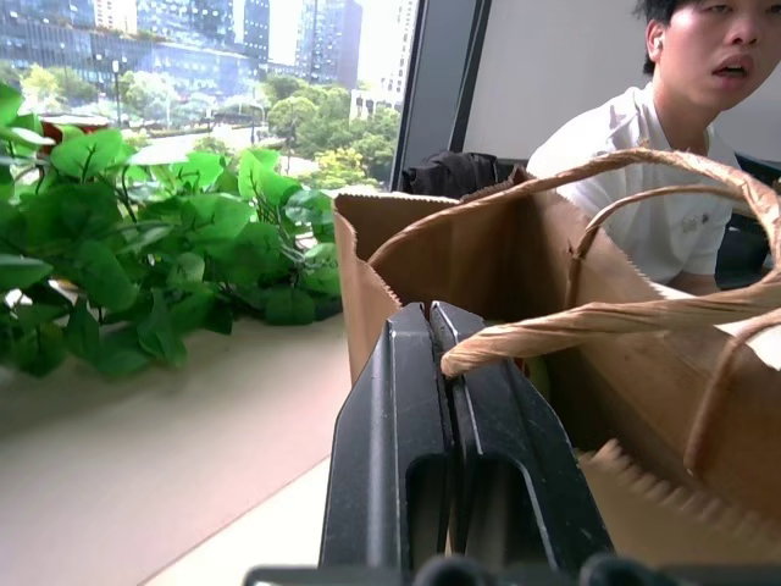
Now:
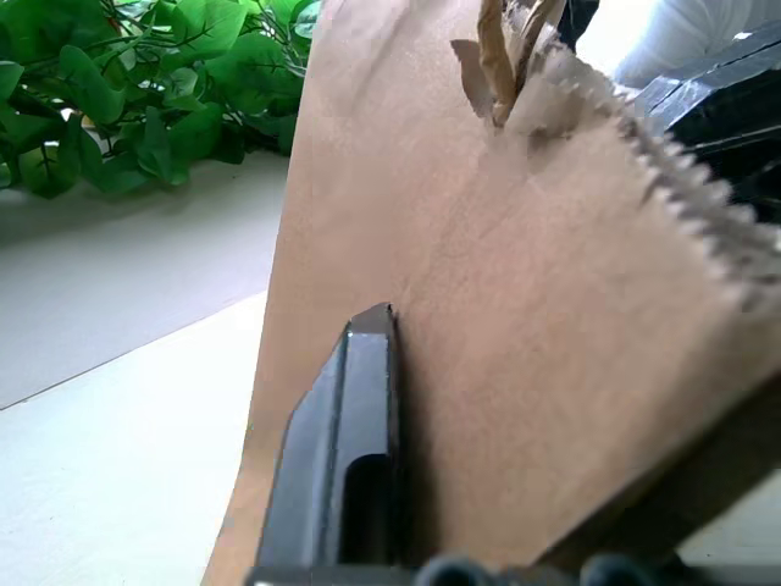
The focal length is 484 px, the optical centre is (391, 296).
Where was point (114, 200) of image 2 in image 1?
[109, 379]
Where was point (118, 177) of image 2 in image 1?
[116, 355]
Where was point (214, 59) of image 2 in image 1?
[217, 243]
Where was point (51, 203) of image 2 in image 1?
[42, 382]
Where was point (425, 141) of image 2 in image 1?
hidden
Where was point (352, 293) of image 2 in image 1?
hidden
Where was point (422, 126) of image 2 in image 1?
hidden
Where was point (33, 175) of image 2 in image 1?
[21, 349]
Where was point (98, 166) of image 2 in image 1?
[95, 345]
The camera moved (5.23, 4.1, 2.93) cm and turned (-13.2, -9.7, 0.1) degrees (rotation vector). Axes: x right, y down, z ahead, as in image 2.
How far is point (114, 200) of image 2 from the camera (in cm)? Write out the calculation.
In image 1: (109, 379)
Lens distortion: small
With the camera's turn undone = (109, 379) rotated by (13.2, 9.7, -0.1) degrees = (213, 265)
Parallax in x = 213 - 114 = 99 px
Pixels from centre = 213 - 391 = -178 px
Depth = (focal length * move right - pixels from centre * move ahead) / parallax = (484 * 5.23 - (-178) * 2.93) / 99 = (2531.32 - (-521.54)) / 99 = 3052.86 / 99 = 30.8 cm
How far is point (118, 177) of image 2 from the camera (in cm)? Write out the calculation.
In image 1: (116, 355)
Lens distortion: small
With the camera's turn undone = (116, 355) rotated by (13.2, 9.7, -0.1) degrees = (216, 243)
Parallax in x = 216 - 118 = 98 px
Pixels from centre = 216 - 391 = -175 px
Depth = (focal length * move right - pixels from centre * move ahead) / parallax = (484 * 5.23 - (-175) * 2.93) / 98 = (2531.32 - (-512.75)) / 98 = 3044.07 / 98 = 31.1 cm
